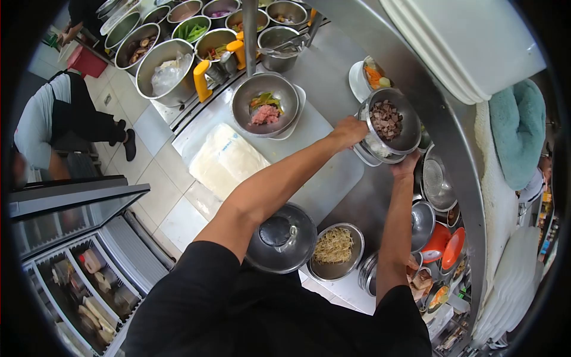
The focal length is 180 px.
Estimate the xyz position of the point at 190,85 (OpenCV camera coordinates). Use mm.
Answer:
(-257, -238, 397)

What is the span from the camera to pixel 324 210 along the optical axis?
46.9 centimetres

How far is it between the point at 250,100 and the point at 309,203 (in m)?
0.30

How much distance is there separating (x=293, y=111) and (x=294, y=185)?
0.605 feet

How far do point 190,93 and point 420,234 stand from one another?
854 millimetres

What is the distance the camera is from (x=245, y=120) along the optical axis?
0.41 meters

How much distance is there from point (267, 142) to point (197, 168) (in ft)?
0.61

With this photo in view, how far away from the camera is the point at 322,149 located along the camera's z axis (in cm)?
32.6

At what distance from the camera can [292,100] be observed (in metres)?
0.40

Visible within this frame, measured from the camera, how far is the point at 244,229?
0.825 ft

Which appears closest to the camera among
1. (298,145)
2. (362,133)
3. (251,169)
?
(362,133)

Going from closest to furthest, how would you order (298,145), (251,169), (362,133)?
(362,133) → (251,169) → (298,145)

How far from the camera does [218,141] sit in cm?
41.2

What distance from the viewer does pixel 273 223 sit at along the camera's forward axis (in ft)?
1.47

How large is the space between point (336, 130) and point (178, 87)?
1.272 ft

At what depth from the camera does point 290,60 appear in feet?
1.41

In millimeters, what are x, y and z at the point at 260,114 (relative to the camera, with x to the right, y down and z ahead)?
(-62, -140, 409)

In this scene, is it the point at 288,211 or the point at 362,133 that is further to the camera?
the point at 288,211

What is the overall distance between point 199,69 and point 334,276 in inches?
24.19

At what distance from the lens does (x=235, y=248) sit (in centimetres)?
21.5

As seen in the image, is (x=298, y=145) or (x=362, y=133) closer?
(x=362, y=133)

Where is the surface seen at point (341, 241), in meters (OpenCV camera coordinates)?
(0.149, 0.183, 0.459)

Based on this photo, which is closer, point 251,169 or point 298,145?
point 251,169
